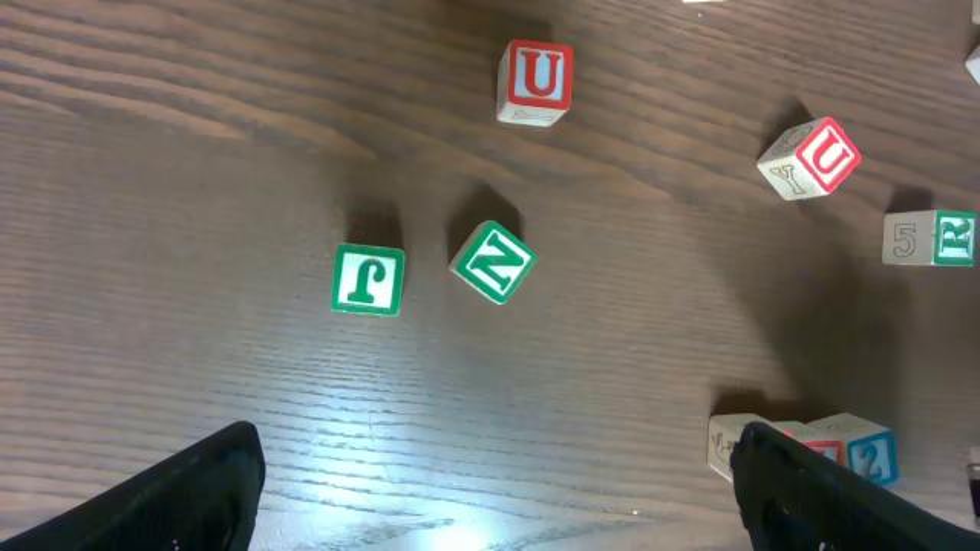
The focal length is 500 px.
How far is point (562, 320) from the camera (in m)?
0.268
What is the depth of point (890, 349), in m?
0.303
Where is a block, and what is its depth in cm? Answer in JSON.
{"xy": [812, 158], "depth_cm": 25.4}
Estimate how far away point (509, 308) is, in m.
0.263
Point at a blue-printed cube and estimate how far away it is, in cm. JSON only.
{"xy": [865, 436], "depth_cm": 26.5}
